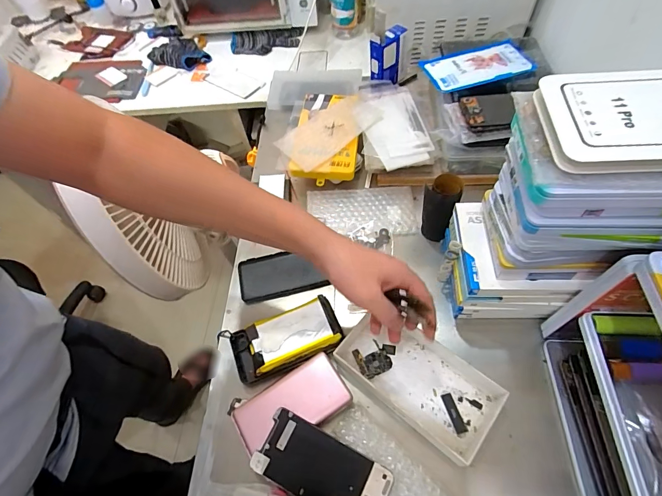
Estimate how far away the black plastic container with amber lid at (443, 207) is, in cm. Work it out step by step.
Opposite edges: (453, 173), (425, 238)
Actual size ~ 9.8 cm
Size in pixels = sqrt((453 - 425)**2 + (238 - 173)**2) = 71 px
Focal length ~ 360 px
Depth = focal length * actual size / size in pixels = 360 * 9.8 / 71 = 49.7 cm
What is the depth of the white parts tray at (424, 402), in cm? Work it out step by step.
Opposite edges: (349, 332), (489, 431)
Actual size ~ 20.3 cm
Size in pixels = sqrt((489 - 349)**2 + (431 - 332)**2) = 171 px
Depth = focal length * actual size / size in pixels = 360 * 20.3 / 171 = 42.7 cm
